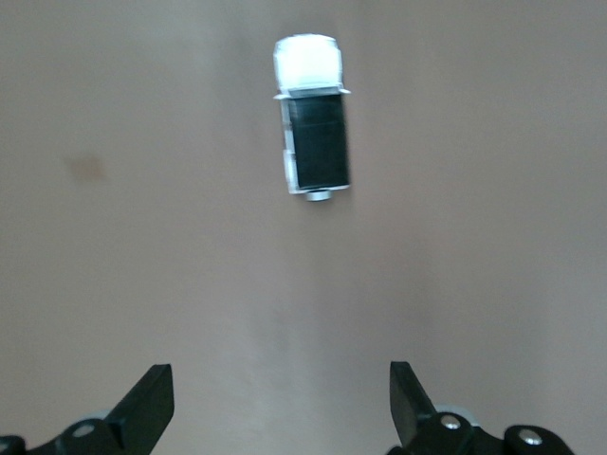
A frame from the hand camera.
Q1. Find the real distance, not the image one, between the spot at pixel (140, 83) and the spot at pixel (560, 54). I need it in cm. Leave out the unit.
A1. 37.0

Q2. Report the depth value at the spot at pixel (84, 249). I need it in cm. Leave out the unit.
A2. 32.9

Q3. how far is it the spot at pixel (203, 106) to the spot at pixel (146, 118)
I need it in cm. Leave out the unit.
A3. 5.0

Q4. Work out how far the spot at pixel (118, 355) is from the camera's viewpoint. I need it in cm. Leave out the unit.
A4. 35.1

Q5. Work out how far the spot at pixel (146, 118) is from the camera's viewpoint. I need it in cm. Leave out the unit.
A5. 31.2

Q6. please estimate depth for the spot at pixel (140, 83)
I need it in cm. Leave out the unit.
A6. 30.6

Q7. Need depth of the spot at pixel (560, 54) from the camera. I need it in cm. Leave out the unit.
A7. 32.9

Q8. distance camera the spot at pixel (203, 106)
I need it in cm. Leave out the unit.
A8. 31.4

